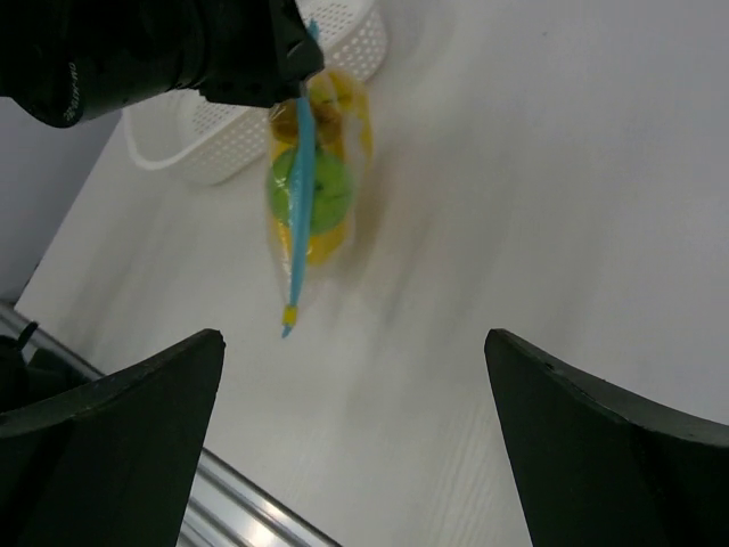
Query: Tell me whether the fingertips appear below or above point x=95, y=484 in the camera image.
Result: Above
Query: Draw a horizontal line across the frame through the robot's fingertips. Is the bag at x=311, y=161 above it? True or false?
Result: True
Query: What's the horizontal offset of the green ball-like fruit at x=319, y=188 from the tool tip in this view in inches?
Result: Left by 1.1 inches
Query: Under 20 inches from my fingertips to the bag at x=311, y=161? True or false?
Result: True
